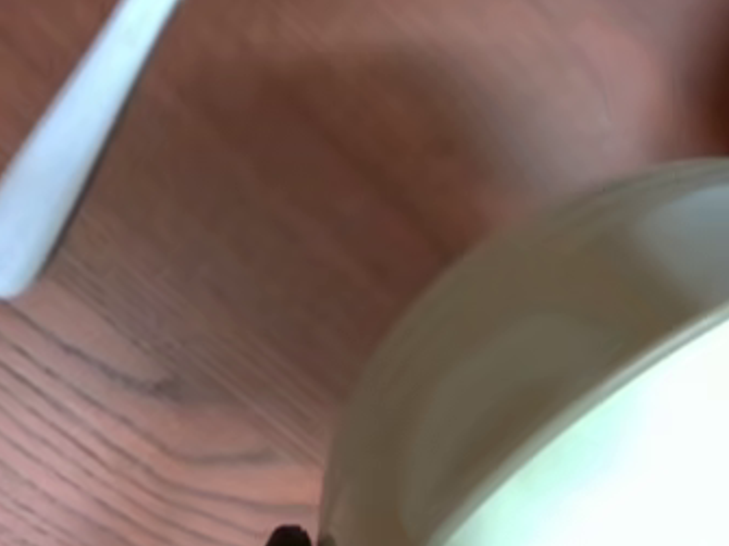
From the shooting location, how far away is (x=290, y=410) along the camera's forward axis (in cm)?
22.2

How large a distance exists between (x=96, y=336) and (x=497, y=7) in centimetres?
14.9

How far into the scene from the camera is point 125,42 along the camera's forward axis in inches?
7.40

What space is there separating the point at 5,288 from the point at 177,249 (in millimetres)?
50

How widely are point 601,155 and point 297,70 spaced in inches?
3.56

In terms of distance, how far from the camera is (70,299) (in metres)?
0.21

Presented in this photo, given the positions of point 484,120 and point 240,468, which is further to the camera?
point 240,468

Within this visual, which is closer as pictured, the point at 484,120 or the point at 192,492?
the point at 484,120

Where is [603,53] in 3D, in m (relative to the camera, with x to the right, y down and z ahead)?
(0.066, -0.061, 0.203)

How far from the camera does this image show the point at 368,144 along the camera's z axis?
20.4 cm

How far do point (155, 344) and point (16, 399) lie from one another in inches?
1.89

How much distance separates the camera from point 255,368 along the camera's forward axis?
0.22m

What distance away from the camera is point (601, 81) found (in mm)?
205

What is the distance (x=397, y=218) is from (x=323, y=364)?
0.05 meters

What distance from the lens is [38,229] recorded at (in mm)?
195

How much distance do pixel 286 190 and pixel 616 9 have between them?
10.4 centimetres

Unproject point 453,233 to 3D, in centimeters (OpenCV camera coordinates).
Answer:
(2.6, -1.1, 21.2)

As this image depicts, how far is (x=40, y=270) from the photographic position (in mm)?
203

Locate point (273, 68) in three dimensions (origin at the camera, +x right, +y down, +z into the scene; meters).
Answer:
(-0.025, -0.056, 0.196)

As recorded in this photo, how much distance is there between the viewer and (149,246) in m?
0.21

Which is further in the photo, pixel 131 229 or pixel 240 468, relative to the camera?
pixel 240 468
